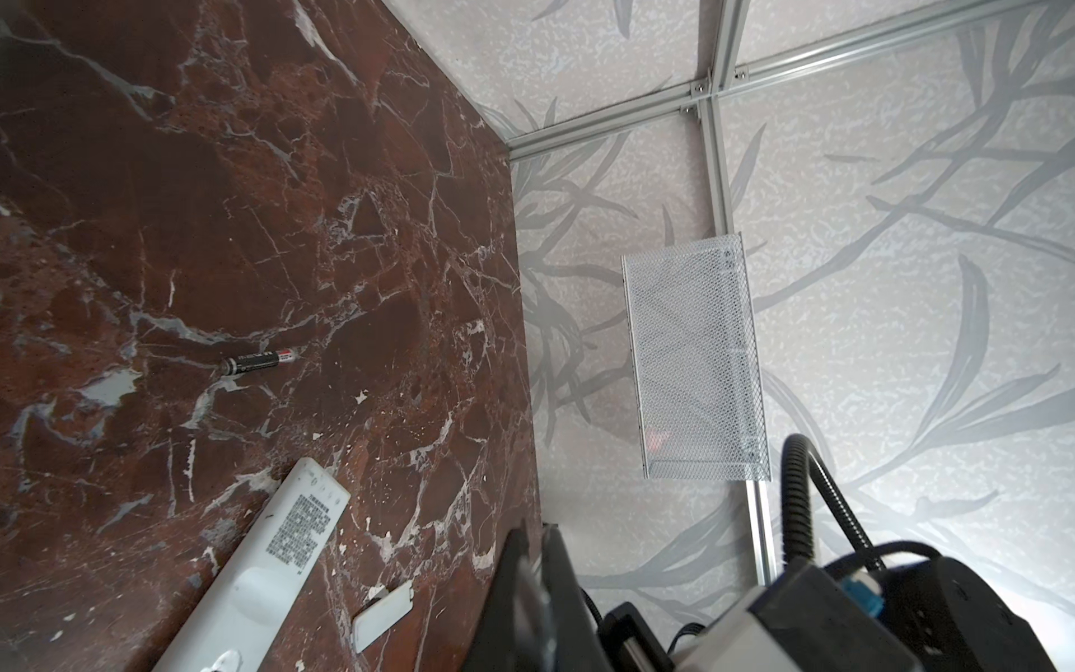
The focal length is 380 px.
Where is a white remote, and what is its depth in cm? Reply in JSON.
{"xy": [229, 631], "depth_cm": 20.4}
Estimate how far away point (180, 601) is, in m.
0.202
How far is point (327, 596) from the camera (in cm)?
28.1
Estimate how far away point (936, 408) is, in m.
0.569
